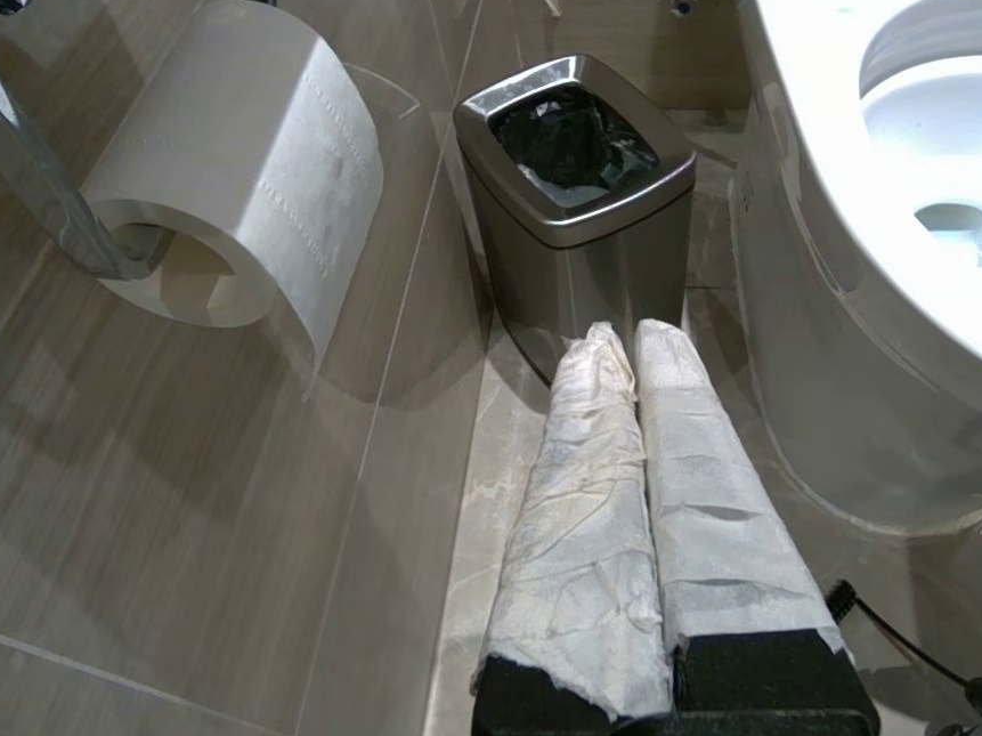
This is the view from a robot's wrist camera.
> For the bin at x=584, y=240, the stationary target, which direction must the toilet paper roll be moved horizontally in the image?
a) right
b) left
a
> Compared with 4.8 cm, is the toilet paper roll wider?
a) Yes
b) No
a
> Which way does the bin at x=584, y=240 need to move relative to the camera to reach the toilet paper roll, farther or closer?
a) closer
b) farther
a
